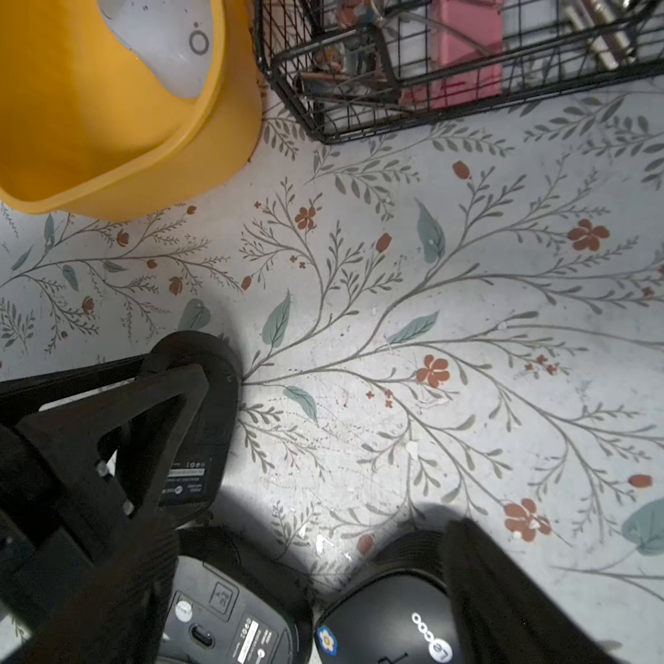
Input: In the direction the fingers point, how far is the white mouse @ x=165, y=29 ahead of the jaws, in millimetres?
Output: roughly 191 mm
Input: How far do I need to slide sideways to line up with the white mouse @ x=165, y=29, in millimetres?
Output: 84 mm left
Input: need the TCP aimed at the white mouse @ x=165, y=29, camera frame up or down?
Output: up
